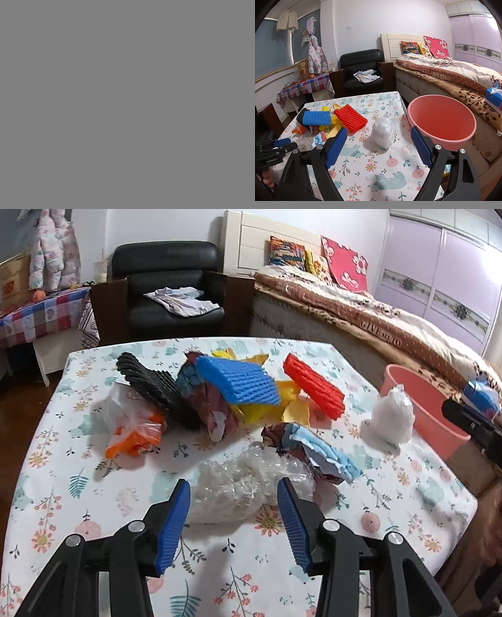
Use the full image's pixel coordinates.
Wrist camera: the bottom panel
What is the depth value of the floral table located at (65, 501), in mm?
125 mm, roughly.
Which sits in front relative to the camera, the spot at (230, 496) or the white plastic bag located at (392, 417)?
The spot at (230, 496).
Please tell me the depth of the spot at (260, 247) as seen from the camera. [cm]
153.2 cm from the camera.
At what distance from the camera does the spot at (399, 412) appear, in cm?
Roughly 23.2 cm from the viewpoint.
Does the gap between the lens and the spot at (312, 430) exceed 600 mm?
Nope
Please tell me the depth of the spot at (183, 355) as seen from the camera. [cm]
About 34.0 cm from the camera.
